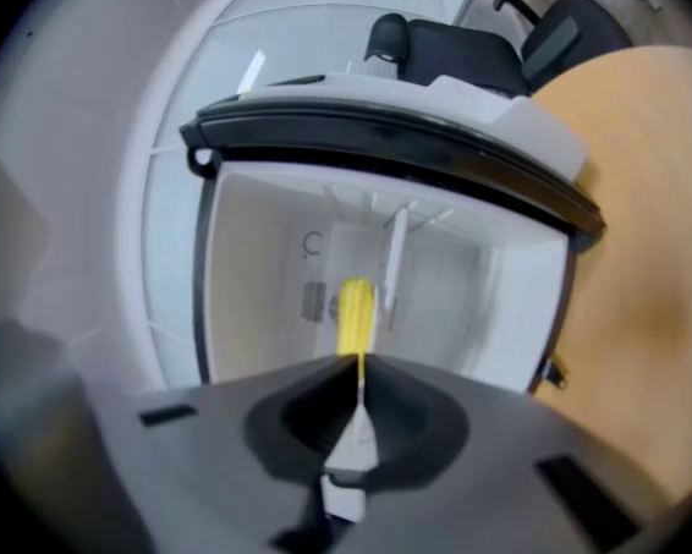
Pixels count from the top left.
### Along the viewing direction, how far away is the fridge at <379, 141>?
It's roughly 4.3 in from the lens.

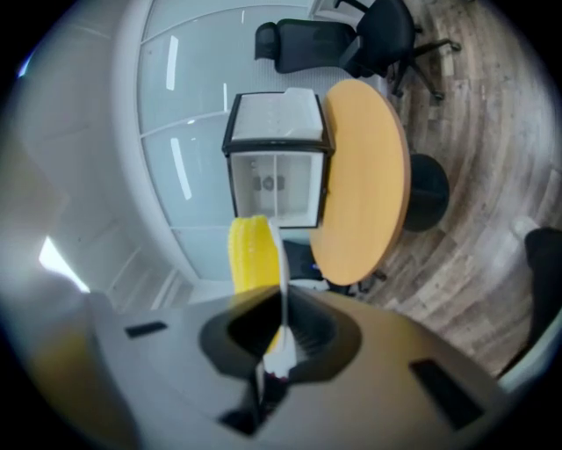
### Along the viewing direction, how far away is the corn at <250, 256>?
It's roughly 4.6 in from the lens.

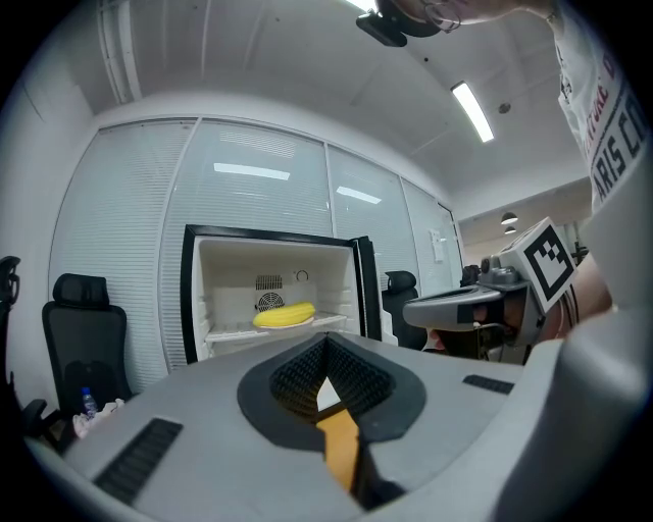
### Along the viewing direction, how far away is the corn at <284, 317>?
It's roughly 13.0 in from the lens.

